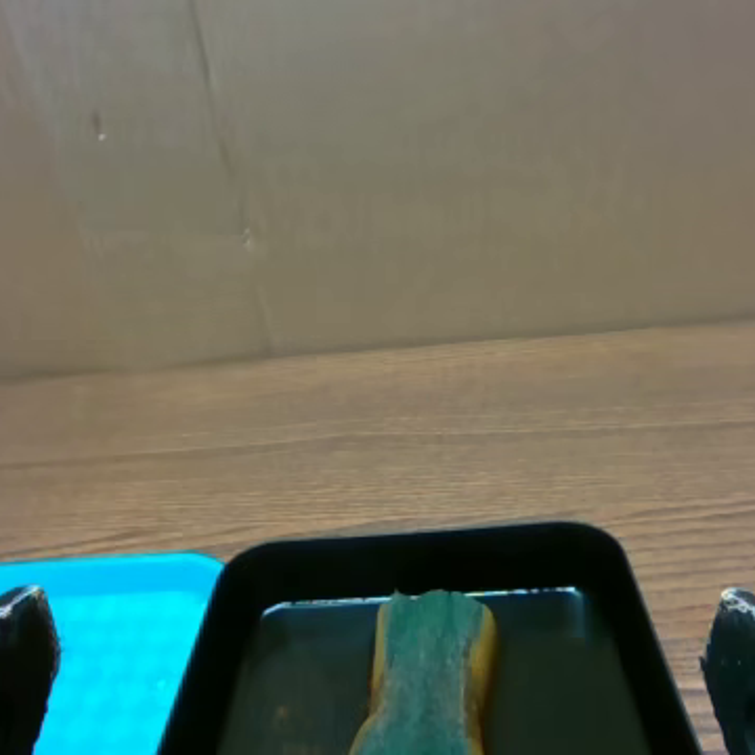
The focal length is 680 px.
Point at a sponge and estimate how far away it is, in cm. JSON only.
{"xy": [433, 628], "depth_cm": 29.6}
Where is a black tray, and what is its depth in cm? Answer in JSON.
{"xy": [273, 693], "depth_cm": 30.7}
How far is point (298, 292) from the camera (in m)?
0.64
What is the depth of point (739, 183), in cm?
56.4
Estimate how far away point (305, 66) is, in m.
0.54
